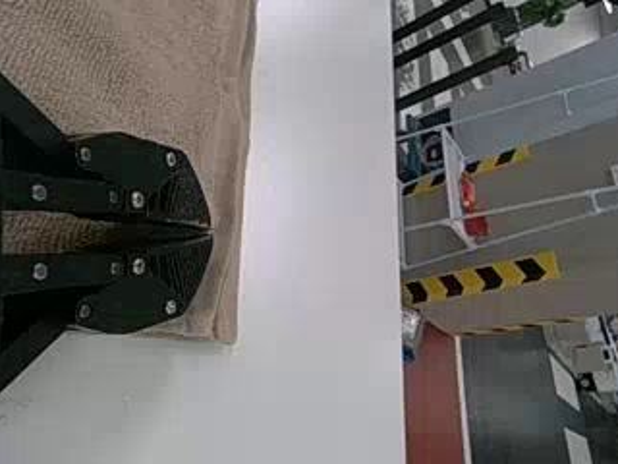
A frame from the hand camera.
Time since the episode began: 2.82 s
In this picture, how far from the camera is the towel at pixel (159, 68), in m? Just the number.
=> 0.2
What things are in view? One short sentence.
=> A black gripper, a brown towel, a white table, white railings and striped hazard tape are in view.
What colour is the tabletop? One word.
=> White
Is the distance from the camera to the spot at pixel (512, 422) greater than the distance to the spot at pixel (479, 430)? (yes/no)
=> yes
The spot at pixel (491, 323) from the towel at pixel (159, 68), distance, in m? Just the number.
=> 2.5
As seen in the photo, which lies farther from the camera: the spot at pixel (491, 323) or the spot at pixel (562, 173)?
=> spot at pixel (491, 323)
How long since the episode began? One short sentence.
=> It has been 2.82 s since the episode began.
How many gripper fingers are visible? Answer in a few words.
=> Two gripper fingers.
